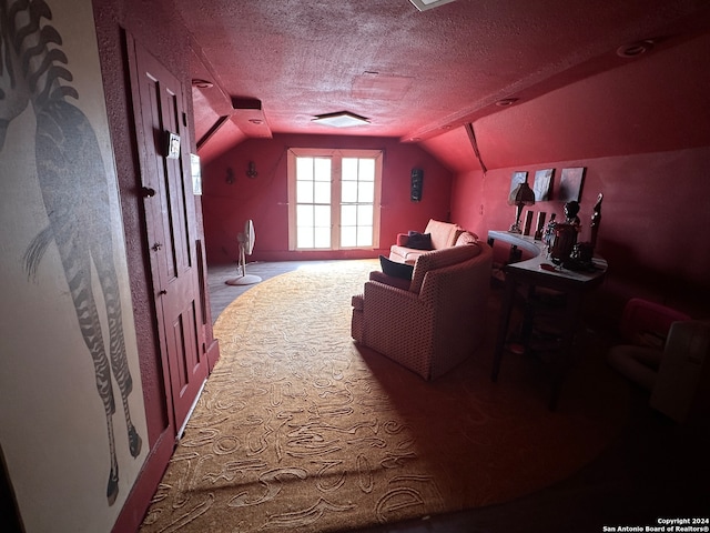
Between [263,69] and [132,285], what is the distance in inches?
85.6

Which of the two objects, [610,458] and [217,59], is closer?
[610,458]

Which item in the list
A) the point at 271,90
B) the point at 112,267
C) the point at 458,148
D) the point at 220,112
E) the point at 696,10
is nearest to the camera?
the point at 112,267

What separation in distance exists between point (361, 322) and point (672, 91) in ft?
9.63

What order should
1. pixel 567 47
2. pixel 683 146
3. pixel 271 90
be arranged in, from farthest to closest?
1. pixel 271 90
2. pixel 683 146
3. pixel 567 47

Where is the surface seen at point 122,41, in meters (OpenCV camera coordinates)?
(-1.01, -0.97, 1.41)

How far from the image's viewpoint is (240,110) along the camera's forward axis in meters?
3.86

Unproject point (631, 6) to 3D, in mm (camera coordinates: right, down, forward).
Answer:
(1448, -1361, 1707)

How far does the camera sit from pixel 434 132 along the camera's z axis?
5195 mm

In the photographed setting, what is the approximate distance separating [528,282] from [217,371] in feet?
8.01

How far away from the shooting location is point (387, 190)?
6645 mm

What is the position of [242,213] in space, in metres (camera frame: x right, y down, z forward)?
(-2.14, -1.00, 6.21)

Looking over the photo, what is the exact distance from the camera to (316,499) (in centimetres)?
158

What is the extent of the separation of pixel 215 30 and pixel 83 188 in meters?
1.54

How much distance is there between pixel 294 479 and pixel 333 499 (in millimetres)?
233

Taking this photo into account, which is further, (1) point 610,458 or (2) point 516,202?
(2) point 516,202

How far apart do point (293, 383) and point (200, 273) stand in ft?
3.57

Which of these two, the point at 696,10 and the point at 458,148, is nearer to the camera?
the point at 696,10

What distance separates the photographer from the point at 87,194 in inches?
45.2

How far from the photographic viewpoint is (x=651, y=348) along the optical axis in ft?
8.37

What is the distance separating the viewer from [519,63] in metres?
2.52

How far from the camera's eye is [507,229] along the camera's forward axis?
5.04 m

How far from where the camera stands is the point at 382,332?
2861 mm
